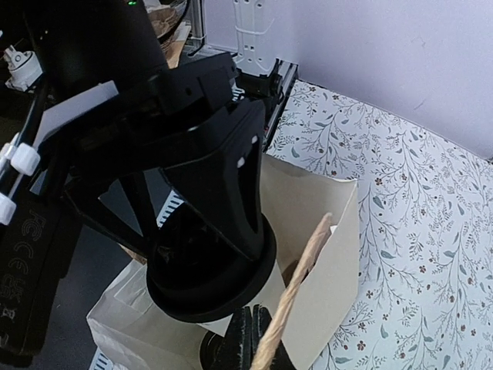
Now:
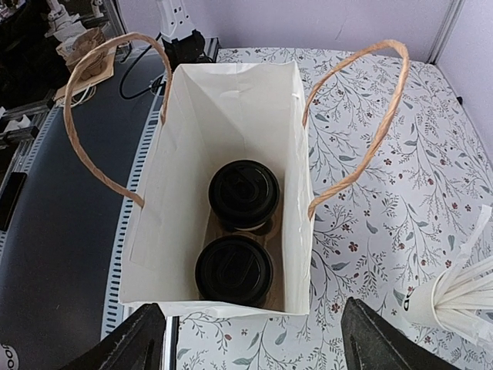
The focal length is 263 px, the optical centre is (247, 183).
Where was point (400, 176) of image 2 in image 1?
[428, 287]
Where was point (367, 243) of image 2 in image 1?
[374, 346]
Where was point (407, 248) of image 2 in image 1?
[406, 359]
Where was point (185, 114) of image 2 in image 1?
hidden
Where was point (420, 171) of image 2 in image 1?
[446, 286]
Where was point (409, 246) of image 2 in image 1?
[408, 357]
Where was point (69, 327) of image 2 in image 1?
[65, 330]
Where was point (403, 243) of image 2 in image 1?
[404, 353]
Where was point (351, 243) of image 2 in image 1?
[360, 342]
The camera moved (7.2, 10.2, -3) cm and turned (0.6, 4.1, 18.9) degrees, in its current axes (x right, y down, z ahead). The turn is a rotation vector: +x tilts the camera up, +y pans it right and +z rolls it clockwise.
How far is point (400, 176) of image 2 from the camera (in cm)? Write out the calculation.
In image 1: (428, 287)
Lens distortion: too large to triangulate
Depth by eye ≈ 46.0 cm
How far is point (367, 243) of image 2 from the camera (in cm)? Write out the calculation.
In image 1: (374, 346)
Lens distortion: too large to triangulate
Depth by eye ≈ 40.2 cm
